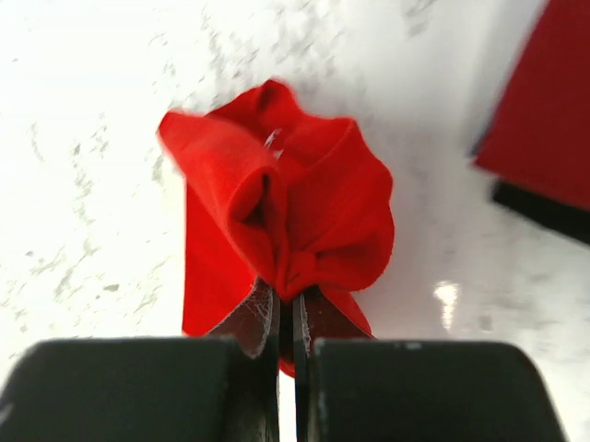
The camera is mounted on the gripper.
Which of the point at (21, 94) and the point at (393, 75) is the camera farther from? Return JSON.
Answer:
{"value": "point at (21, 94)"}
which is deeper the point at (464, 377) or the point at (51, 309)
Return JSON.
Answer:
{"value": "point at (51, 309)"}
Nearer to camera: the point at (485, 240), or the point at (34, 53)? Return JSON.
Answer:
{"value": "point at (485, 240)"}
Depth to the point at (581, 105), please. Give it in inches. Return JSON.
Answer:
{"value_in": 6.5}
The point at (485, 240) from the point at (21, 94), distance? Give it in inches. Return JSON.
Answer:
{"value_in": 20.1}
